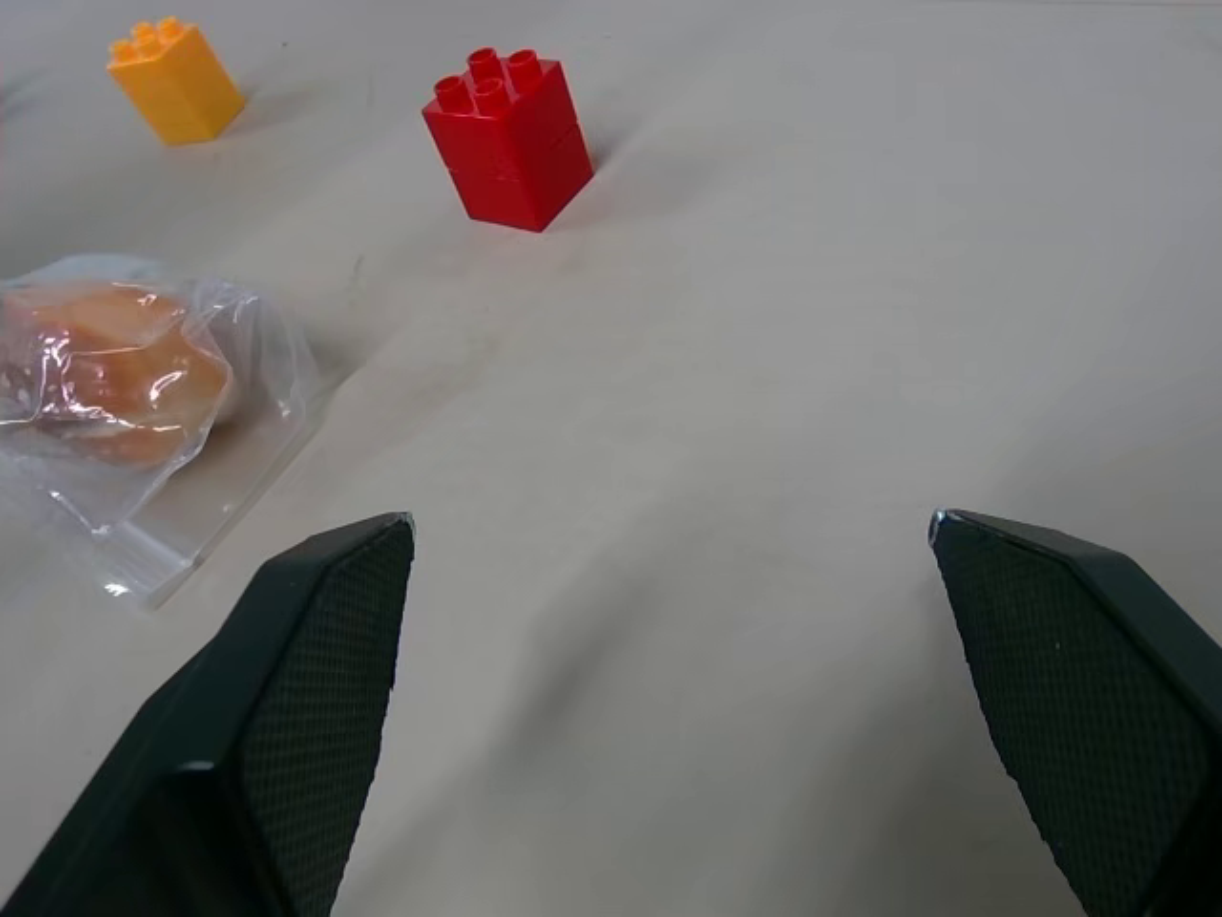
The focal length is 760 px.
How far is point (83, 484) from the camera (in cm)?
19.9
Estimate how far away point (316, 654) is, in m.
0.070
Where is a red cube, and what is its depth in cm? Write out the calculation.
Location: (506, 138)
Opposite edges: (476, 53), (549, 223)
Apparent size = sqrt((549 - 476)**2 + (223 - 53)**2) = 185 px
Actual size ~ 5.2 cm
Depth = focal length * actual size / apparent size = 760 * 5.2 / 185 = 21.4 cm
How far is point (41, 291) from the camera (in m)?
0.195
